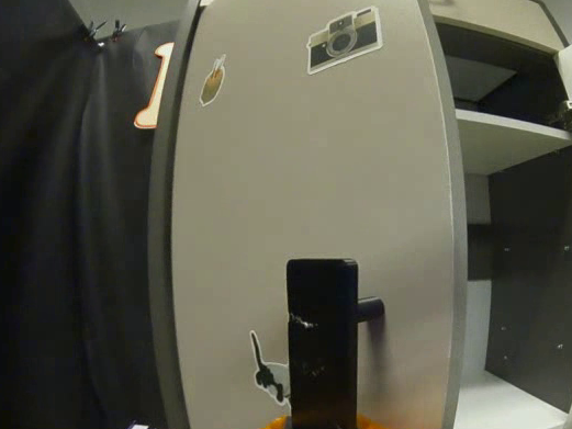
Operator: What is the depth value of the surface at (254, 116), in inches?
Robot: 8.3 in.
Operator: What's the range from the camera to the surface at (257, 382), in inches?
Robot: 7.4 in.
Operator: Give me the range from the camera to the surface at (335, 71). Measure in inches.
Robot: 6.3 in.
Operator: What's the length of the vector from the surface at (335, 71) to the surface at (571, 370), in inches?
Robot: 19.3 in.
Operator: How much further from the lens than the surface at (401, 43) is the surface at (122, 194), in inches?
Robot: 23.5 in.
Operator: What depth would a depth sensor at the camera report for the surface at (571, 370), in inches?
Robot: 12.0 in.
